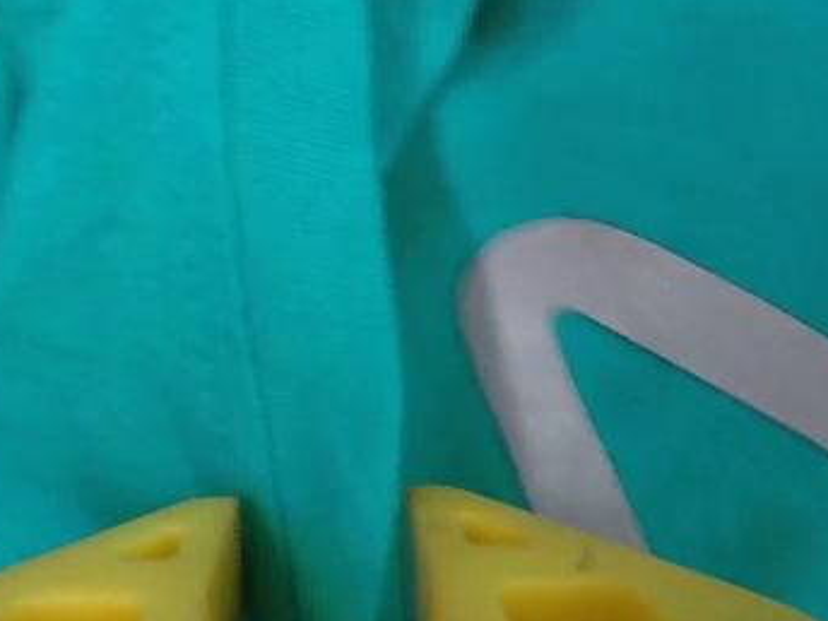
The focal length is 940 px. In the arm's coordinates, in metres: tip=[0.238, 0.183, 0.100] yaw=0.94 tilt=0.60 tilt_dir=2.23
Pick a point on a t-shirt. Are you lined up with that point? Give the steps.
T-shirt: pixel (71, 85)
Where the gripper would land, going straight down: (324, 537)
Error right in the picture ≈ -0.025 m
Error up in the picture ≈ 0.046 m
Picture right, in the arm's axes = (cos(yaw), sin(yaw)) = (cos(0.94), sin(0.94)) = (0.590, 0.808)
Picture up, in the arm's axes = (-sin(yaw), cos(yaw)) = (-0.808, 0.590)
Move = error right × picture right + error up × picture up = -0.025 × (0.590, 0.808) + 0.046 × (-0.808, 0.590) = (-0.052, 0.007) m
New position = tip + move = (0.238, 0.183) + (-0.052, 0.007) = (0.186, 0.190) m
Distance to move = √((-0.052)² + 0.007²) = 0.052 m
Lined up (within 0.02 m)? 0.052 ≥ 0.02, so no
